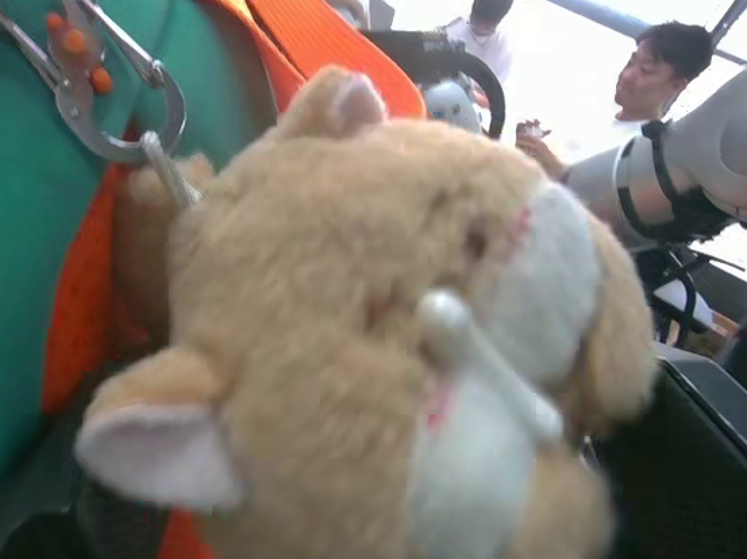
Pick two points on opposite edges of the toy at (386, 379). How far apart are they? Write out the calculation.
Real size ≈ 6.3 cm
Edges: (169, 273), (605, 486)
Size in the image = √((605 - 169)² + (486 - 273)²) = 485 px
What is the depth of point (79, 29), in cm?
7.1
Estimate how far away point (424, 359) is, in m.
0.062
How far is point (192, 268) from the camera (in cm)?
7.0
